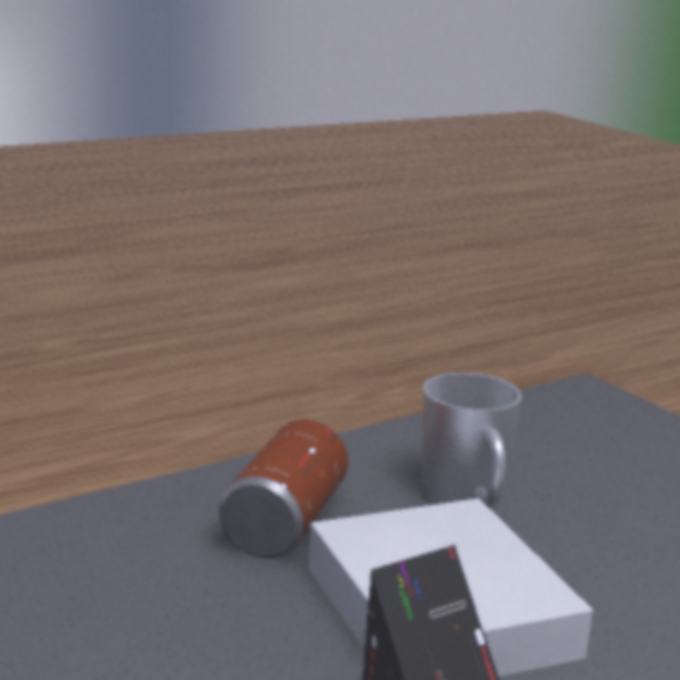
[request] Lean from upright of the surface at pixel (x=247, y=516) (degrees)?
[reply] 0°
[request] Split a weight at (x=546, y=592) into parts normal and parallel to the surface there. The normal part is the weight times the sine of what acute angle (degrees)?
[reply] 90°
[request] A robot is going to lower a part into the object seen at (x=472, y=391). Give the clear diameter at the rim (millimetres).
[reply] 74 millimetres
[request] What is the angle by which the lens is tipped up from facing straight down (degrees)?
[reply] 70°
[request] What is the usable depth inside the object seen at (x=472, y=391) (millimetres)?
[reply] 92 millimetres
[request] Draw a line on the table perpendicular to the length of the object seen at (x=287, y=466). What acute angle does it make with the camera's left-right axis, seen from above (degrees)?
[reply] 16°
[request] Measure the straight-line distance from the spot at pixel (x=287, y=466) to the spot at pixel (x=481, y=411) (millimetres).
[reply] 158 millimetres
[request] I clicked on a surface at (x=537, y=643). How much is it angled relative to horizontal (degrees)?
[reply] 90°
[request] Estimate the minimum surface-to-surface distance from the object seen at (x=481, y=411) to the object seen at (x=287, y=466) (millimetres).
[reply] 61 millimetres
